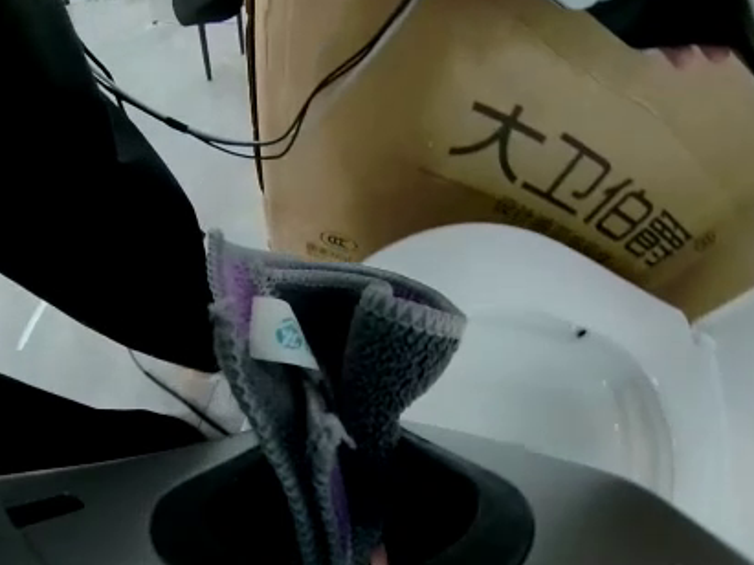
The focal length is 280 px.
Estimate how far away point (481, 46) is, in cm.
17.7
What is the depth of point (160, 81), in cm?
129.3
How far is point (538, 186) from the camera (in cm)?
25.9
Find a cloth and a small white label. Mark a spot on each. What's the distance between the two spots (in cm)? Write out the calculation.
Cloth: at (321, 439), depth ≈ 7.0 cm
Small white label: at (277, 336), depth ≈ 7.4 cm
Gap in the image plane ≈ 3.1 cm
Depth gap = 7.4 - 7.0 = 0.4 cm
Total distance = √(gap in the image plane² + depth gap²) = √(3.1² + 0.4²) = 3.1 cm
